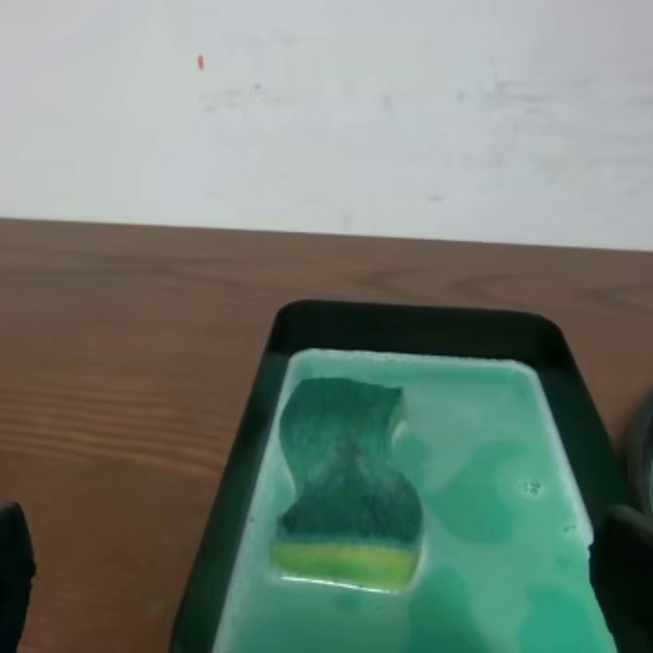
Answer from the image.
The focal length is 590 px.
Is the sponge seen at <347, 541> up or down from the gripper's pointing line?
down

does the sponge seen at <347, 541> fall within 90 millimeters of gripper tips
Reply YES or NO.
NO

